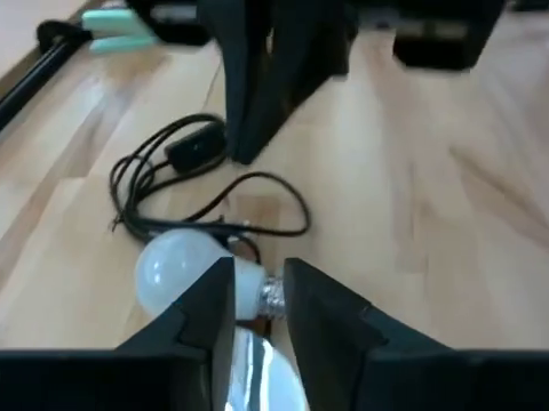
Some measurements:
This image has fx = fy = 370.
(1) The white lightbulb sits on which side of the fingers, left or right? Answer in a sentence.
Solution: It's left for the white lightbulb.
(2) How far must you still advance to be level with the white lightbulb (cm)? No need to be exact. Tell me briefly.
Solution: 10 cm or so.
